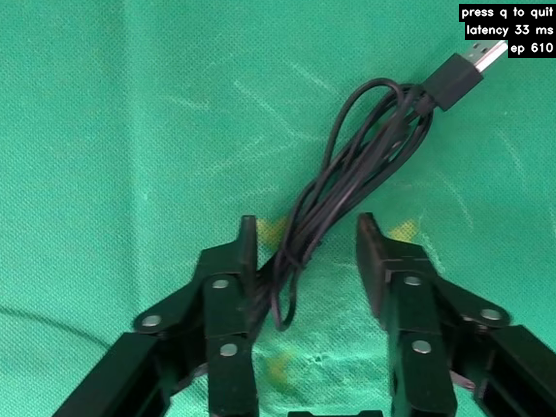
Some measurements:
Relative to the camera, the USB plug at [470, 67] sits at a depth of 15cm.
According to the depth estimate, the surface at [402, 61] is 16cm from the camera.
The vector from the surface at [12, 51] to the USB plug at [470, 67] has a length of 16cm.
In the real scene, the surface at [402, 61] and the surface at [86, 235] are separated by 14cm, point to point.
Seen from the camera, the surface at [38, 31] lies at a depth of 15cm.
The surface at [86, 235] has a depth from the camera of 16cm.
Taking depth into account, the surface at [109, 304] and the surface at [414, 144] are 13cm apart.
